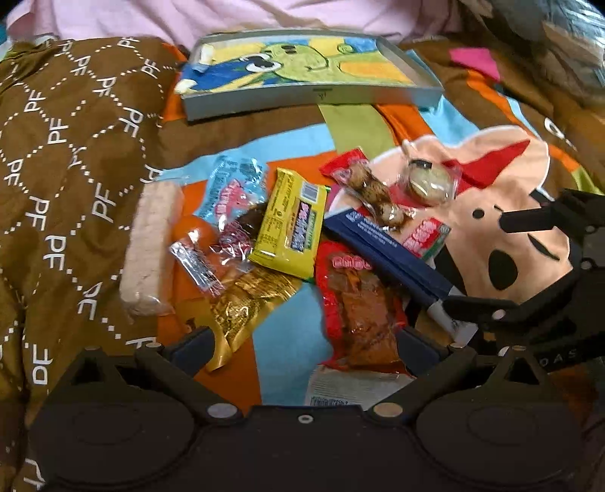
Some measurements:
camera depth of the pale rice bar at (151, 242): 193 millimeters
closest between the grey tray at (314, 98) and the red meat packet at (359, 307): the red meat packet
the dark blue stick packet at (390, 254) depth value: 229 millimeters
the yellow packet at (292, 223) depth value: 233 millimeters
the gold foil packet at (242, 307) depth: 203 millimeters
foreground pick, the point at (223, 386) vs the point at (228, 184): the point at (223, 386)
